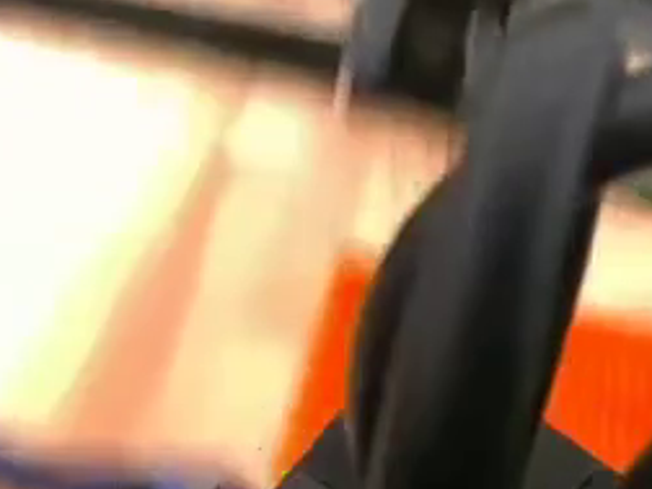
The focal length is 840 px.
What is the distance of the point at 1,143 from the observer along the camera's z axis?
1.607ft

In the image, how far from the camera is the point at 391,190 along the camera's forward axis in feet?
1.690

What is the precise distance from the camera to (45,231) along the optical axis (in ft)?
1.412

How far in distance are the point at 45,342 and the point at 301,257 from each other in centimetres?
14.0

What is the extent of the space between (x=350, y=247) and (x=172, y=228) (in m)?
0.096

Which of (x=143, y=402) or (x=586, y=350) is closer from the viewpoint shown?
(x=586, y=350)

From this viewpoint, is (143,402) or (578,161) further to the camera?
(143,402)

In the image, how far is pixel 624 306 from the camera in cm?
45.6

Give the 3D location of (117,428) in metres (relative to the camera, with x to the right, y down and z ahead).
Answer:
(-0.083, 0.074, 0.337)

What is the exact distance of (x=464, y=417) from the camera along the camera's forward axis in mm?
54

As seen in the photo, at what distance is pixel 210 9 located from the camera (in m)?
0.658

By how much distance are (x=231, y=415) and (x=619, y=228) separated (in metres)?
0.293

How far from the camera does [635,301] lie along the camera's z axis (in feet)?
1.514

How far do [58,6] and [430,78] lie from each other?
0.919ft

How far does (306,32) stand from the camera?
2.147ft

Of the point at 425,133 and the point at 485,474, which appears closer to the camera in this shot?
the point at 485,474

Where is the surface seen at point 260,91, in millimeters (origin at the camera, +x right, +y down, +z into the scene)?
(-46, -107, 592)
